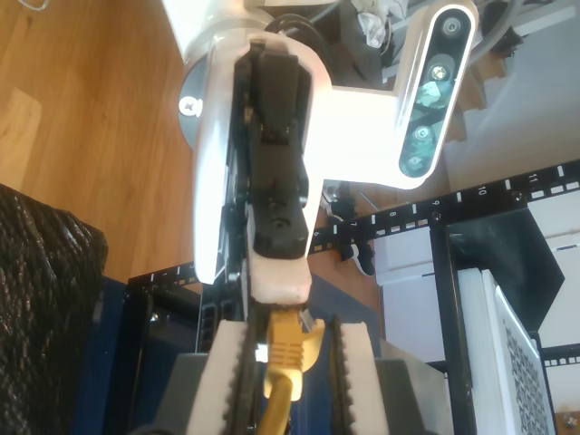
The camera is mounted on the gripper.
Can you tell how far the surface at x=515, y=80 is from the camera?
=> 387.8 cm
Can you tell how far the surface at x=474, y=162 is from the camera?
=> 376.7 cm
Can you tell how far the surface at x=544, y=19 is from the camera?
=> 371.5 cm
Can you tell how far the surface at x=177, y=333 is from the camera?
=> 76.0 cm
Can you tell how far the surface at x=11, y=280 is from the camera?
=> 53.9 cm
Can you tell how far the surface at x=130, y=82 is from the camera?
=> 216.1 cm
